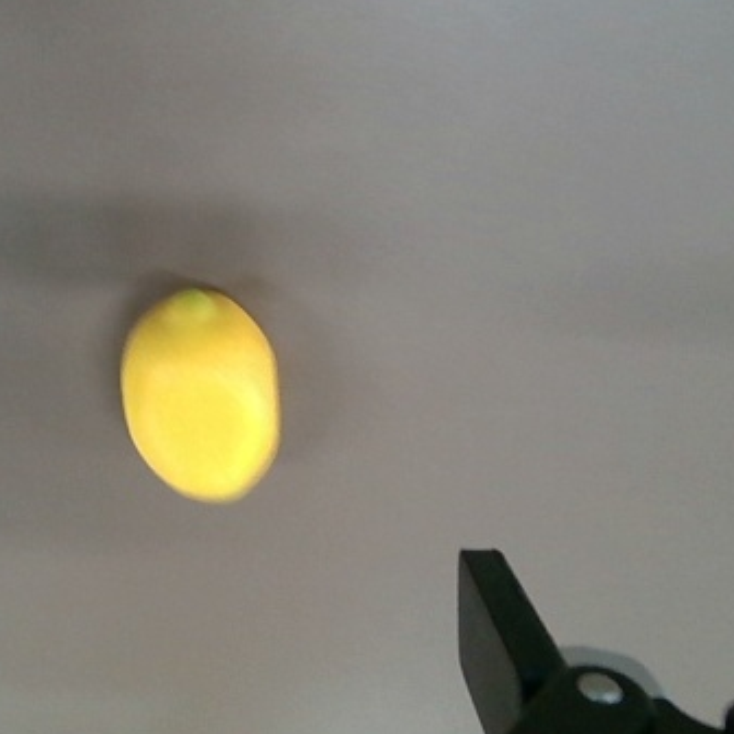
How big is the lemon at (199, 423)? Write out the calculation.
Physical size ≈ 8.6 cm
Opposite edges: (199, 289), (199, 499)
Apparent size = 499 − 289 = 210 px
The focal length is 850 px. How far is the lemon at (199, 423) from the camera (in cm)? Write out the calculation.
Distance from the camera = focal length × physical size ÷ apparent size = 850 × 8.6 ÷ 210 = 34.8 cm
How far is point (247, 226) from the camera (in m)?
0.349
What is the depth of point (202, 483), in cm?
34.2
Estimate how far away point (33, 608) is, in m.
0.423
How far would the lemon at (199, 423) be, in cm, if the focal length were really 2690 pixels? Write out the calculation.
Distance from the camera = focal length × physical size ÷ apparent size = 2690 × 8.6 ÷ 210 = 110.2 cm
